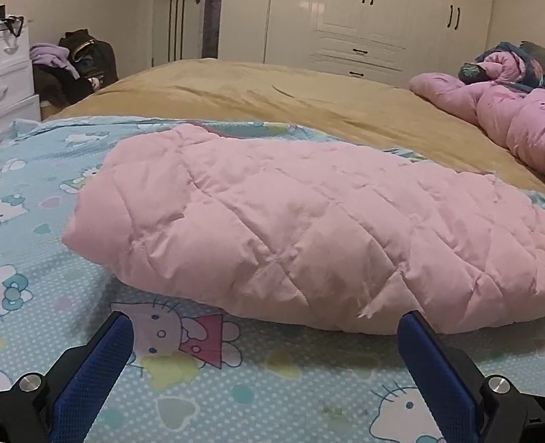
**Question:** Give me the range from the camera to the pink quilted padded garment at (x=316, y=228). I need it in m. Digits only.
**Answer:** 0.243

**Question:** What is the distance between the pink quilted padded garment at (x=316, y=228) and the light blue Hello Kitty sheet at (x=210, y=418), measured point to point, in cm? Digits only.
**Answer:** 16.1

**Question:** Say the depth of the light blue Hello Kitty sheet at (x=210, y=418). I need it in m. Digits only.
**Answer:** 0.198

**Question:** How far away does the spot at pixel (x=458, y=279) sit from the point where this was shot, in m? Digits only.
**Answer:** 0.242

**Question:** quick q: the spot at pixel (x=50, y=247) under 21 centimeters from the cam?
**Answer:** no

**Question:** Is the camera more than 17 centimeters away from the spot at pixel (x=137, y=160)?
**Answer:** yes

